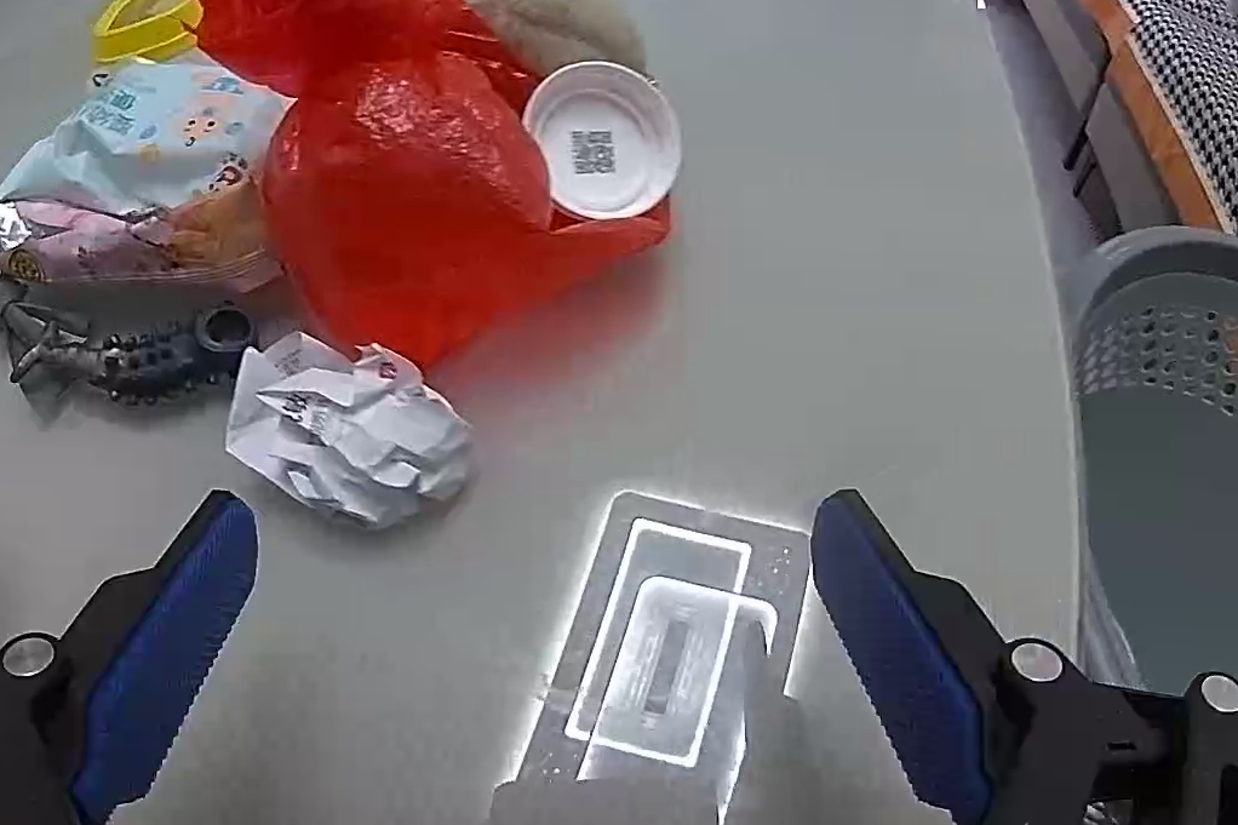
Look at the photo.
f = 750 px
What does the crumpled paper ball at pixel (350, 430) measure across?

3.7 cm

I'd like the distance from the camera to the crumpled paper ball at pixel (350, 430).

14.6 cm

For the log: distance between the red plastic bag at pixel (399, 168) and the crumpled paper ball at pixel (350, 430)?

5.3 cm

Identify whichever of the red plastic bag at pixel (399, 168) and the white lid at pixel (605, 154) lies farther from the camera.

the white lid

